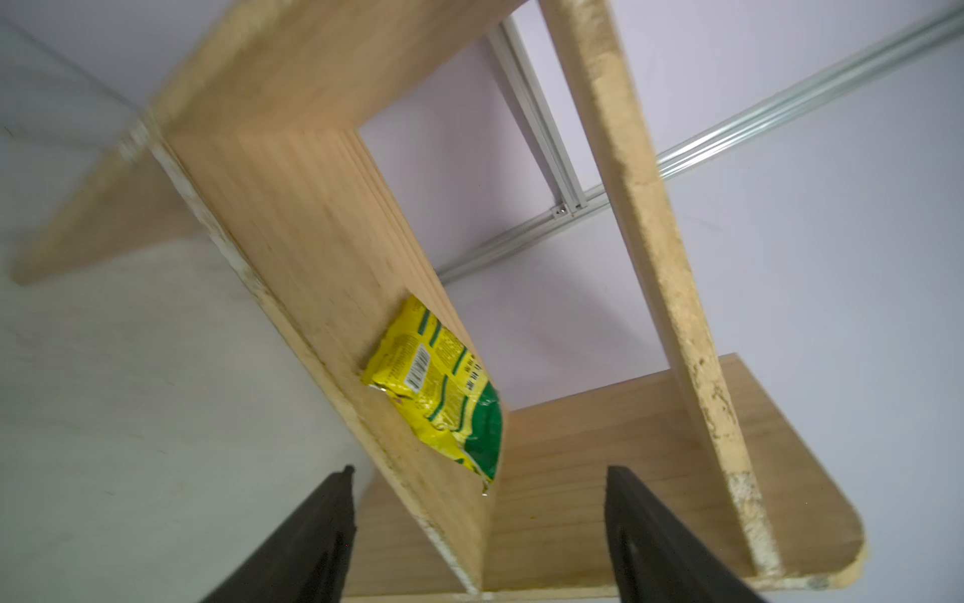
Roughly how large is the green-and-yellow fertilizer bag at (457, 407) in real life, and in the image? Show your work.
Real size: about 13.7 cm
Edge pixels: (384, 334), (499, 449)
Apparent size = sqrt((499 - 384)^2 + (449 - 334)^2) = 163 px
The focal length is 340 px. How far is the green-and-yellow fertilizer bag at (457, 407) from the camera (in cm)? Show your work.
Depth = focal length * real size / apparent size = 340 * 13.7 / 163 = 28.6 cm
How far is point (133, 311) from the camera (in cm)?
31.7
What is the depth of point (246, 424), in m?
0.37
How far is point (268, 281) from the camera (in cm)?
20.8
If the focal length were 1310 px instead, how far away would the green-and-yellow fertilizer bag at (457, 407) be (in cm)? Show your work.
Depth = focal length * real size / apparent size = 1310 * 13.7 / 163 = 110.1 cm
